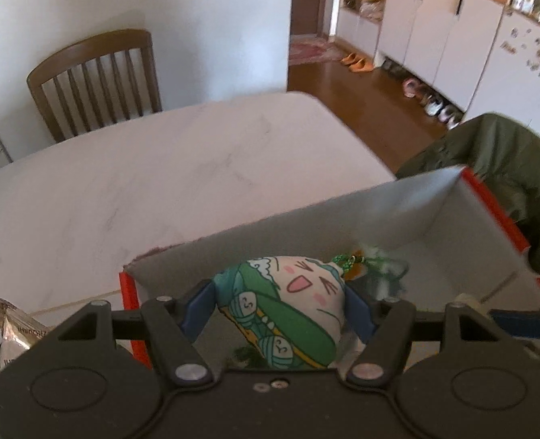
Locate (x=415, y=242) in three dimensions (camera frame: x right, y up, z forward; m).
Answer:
(0.158, -0.025, 0.301)

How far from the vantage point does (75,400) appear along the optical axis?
0.044 meters

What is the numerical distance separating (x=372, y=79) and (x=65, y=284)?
7.934 ft

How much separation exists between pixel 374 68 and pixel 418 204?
2455mm

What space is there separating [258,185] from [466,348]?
1.003 feet

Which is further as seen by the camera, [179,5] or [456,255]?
[179,5]

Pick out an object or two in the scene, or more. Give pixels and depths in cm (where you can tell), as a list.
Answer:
- pale counter (126, 183): 35.3 cm
- plush charm (287, 304): 13.0 cm
- green cord (352, 261)
- open box (287, 231): 20.1 cm
- foil snack packet (14, 336)

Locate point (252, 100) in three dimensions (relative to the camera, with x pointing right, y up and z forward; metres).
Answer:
(-0.029, 0.194, 0.464)

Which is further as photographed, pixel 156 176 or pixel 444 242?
pixel 156 176

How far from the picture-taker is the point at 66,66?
70.9cm

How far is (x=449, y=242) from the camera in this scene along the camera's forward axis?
264 millimetres

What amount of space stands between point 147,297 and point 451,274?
0.930 feet

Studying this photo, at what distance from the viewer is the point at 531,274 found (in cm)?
16.8

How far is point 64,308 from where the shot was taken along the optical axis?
9.81 inches

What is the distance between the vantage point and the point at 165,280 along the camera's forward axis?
0.185 metres

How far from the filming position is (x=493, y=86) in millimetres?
1253

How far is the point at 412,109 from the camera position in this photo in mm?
1863
